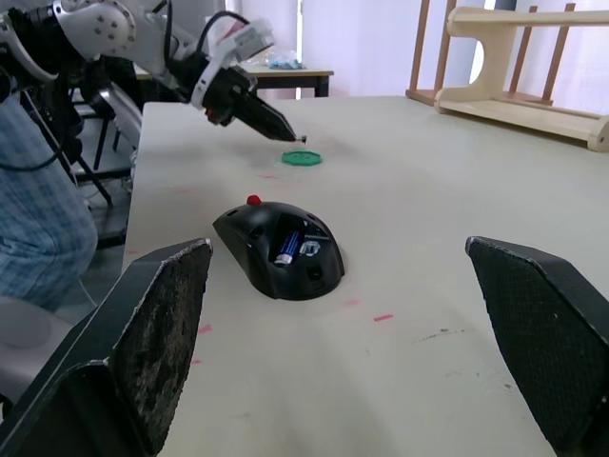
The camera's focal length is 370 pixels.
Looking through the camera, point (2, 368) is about 32.1 centimetres away.
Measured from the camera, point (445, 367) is 16.8 centimetres away.
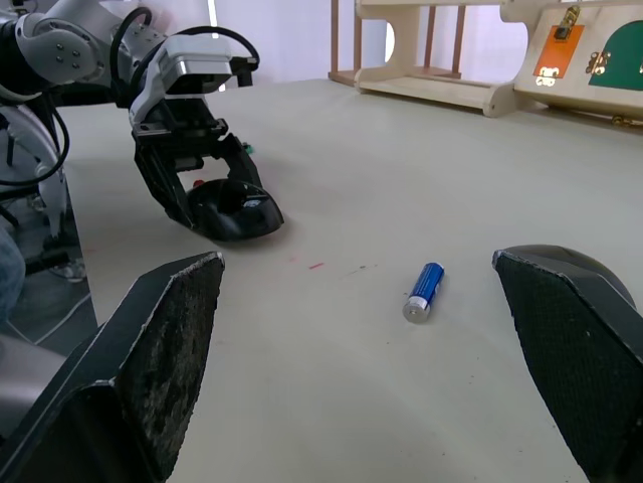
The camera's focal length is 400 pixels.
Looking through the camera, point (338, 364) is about 19.0 centimetres away.
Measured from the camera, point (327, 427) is 16.0 centimetres away.
